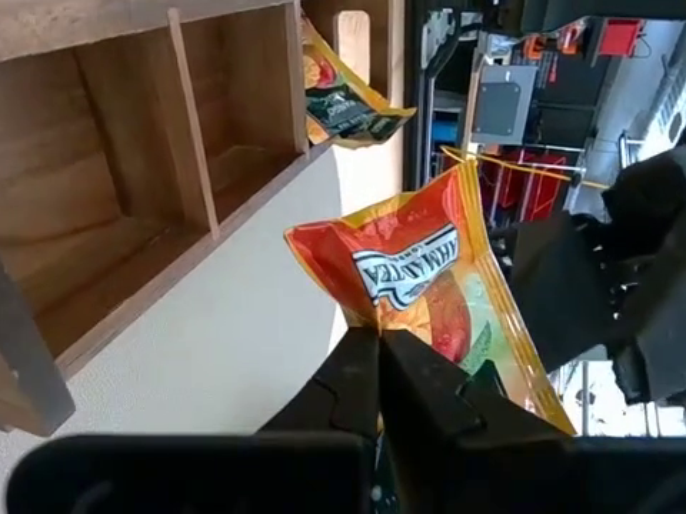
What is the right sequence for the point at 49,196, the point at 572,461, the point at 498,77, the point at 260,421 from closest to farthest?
the point at 572,461
the point at 49,196
the point at 260,421
the point at 498,77

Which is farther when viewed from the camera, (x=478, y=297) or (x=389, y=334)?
(x=478, y=297)

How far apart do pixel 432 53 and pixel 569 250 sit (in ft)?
1.476

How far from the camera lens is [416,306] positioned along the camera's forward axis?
0.108 metres

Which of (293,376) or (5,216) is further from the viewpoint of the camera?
(293,376)

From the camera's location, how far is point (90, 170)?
161mm

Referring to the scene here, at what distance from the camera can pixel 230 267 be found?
26.7cm

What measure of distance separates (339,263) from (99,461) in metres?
0.072

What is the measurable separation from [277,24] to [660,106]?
187.37 inches

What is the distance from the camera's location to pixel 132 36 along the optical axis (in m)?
0.130

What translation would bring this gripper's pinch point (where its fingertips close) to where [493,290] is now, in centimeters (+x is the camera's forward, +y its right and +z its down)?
(1.2, 3.1, -1.1)

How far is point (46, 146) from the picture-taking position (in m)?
0.144

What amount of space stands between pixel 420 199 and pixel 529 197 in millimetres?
4167

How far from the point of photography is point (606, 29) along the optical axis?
180.1 cm

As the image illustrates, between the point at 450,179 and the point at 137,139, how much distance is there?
0.344ft

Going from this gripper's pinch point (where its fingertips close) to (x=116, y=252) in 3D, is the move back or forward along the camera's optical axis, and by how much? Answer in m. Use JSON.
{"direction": "forward", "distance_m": 0.050}

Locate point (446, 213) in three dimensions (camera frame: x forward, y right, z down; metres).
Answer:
(0.118, 0.026, -0.011)

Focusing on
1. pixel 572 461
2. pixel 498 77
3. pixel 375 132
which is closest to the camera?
pixel 572 461

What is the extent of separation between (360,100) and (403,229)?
0.144 meters

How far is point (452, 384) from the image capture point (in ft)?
0.237

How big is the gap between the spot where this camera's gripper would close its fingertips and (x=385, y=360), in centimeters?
2.1

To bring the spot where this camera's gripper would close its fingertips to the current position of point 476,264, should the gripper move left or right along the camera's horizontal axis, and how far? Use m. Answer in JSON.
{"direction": "right", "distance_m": 0.027}

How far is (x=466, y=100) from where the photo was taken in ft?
6.843

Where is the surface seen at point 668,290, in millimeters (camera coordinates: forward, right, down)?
(109, 76, 8)

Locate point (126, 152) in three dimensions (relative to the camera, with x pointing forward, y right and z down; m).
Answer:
(0.160, -0.076, -0.037)

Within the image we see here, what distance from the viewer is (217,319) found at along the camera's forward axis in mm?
264
